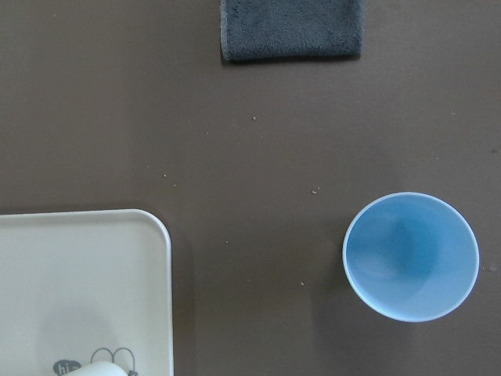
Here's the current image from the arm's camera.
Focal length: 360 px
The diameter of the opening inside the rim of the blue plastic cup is 7 cm.
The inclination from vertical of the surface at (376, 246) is 89°.
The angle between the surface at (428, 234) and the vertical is 8°.
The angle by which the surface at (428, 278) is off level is 84°.
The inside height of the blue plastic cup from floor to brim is 8 cm.
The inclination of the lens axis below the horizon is 80°.
